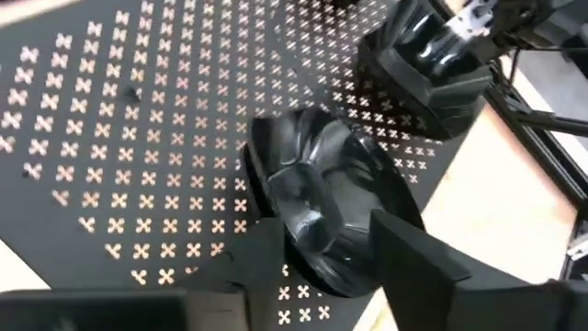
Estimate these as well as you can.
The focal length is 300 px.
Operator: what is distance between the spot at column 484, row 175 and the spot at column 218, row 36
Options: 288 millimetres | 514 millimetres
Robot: 514 millimetres
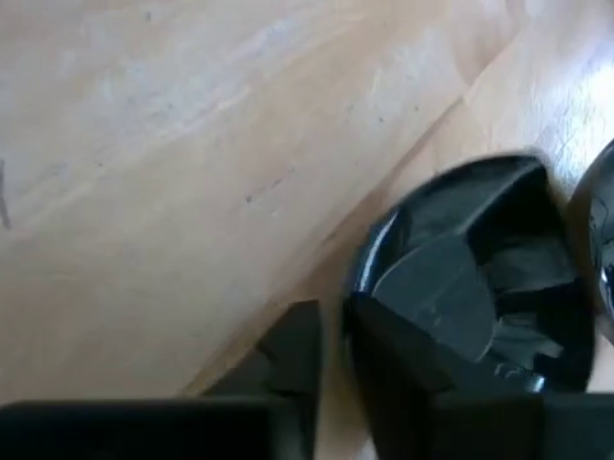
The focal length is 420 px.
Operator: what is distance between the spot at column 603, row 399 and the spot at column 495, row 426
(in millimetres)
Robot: 10 millimetres
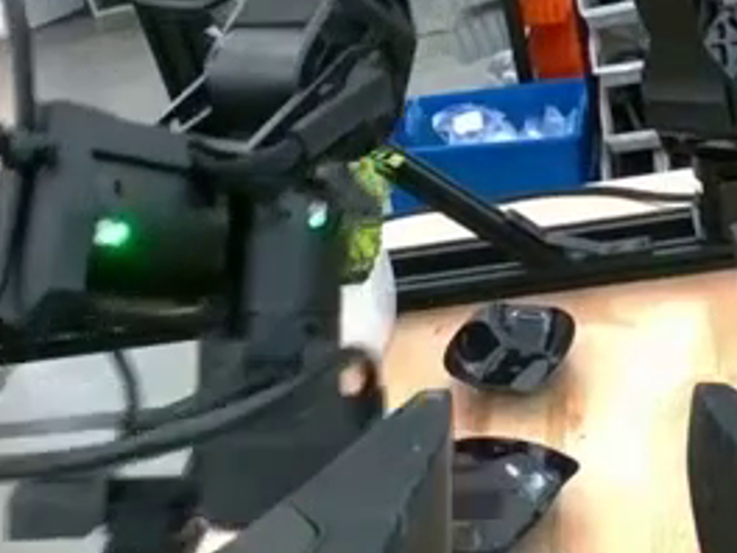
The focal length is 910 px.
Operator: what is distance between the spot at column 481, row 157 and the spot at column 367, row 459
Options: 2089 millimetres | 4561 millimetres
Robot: 2089 millimetres
